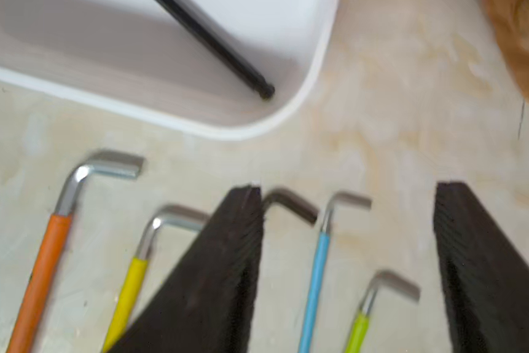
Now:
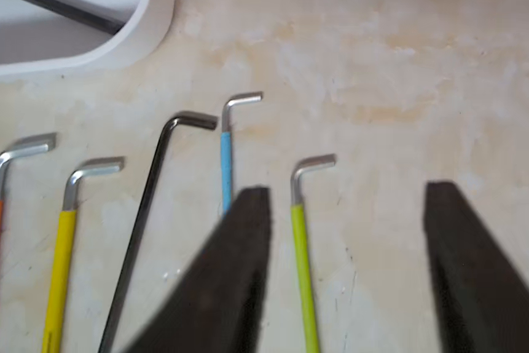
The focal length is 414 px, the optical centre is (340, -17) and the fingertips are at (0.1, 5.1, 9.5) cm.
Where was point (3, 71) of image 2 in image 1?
[122, 107]
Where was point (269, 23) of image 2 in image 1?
[396, 122]
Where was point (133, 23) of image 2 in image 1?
[291, 109]
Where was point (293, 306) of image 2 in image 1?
out of view
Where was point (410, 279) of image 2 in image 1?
out of view
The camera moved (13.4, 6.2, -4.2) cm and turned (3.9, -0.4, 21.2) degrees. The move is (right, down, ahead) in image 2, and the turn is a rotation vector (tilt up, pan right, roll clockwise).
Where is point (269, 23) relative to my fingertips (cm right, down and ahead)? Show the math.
Same point in image 1: (396, 122)
Lens distortion: small
Corrected for the turn = (396, 122) rotated by (-3.9, 0.4, -21.2) degrees = (453, 122)
Disparity in x = 453 - 269 = 184 px
Pixels from centre = 453 - 340 = 113 px
Depth = (focal length × move right - pixels from centre × move ahead) / disparity = (414 × 13.4 - 113 × (-4.2)) / 184 = (5547.6 - (-474.6)) / 184 = 6022.2 / 184 = 32.7 cm
Right of the camera ≈ -5.7 cm
Down from the camera ≈ 2.9 cm
From the fingertips = (right, down, depth) - fingertips = (-5.7, 2.9, 32.7) - (0.1, 5.1, 9.5) = (-5.8, -2.2, 23.2) cm
If I closed now, would that point be between the fingertips? no
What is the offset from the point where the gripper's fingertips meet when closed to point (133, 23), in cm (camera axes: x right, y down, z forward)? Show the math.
Same point in image 1: (291, 109)
Lens distortion: small
Corrected for the turn = (291, 109) rotated by (-3.9, 0.4, -21.2) degrees = (348, 149)
Disparity in x = 348 - 133 = 215 px
Pixels from centre = 348 - 340 = 8 px
Depth = (focal length × move right - pixels from centre × move ahead) / disparity = (414 × 13.4 - 8 × (-4.2)) / 215 = (5547.6 - (-33.6)) / 215 = 5581.2 / 215 = 26.0 cm
Right of the camera ≈ -13.1 cm
Down from the camera ≈ 2.3 cm
From the fingertips = (right, down, depth) - fingertips = (-13.1, 2.3, 26.0) - (0.1, 5.1, 9.5) = (-13.2, -2.8, 16.5) cm
If I closed now, would that point be between the fingertips? no
